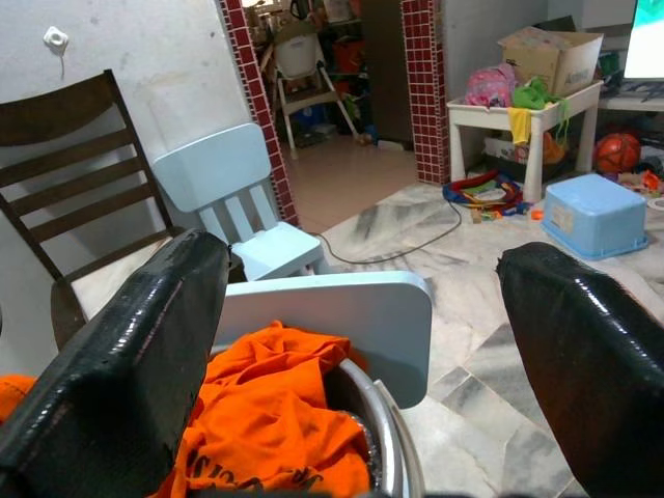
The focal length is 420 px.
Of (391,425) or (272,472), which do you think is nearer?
(272,472)

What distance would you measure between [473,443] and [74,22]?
1407 millimetres

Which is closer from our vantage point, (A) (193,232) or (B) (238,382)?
(A) (193,232)

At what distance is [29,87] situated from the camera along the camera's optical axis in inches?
40.84

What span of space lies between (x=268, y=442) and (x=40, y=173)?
1055 mm

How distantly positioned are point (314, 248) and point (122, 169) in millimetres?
585

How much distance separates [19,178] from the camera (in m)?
1.02

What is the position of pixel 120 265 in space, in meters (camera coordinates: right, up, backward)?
(-0.561, -0.050, -1.110)

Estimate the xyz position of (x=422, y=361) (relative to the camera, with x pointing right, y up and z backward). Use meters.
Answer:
(0.108, -0.138, -0.503)

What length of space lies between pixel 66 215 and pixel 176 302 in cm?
122.7

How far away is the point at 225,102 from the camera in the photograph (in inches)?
52.33

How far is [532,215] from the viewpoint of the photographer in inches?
66.37

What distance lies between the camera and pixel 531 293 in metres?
0.09

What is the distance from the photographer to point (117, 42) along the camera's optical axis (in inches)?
43.97

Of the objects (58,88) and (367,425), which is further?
(58,88)

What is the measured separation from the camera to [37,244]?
1062 mm

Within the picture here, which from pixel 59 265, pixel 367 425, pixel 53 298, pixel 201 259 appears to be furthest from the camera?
pixel 59 265

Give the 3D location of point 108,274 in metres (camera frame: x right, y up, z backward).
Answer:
(-0.577, -0.072, -1.078)

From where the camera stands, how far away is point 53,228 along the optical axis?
107.7 centimetres

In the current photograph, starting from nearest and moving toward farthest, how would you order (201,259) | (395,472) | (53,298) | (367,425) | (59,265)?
(201,259)
(395,472)
(367,425)
(53,298)
(59,265)

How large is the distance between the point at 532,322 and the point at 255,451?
287 millimetres

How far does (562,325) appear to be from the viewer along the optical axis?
74 mm

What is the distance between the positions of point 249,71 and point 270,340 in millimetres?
1103
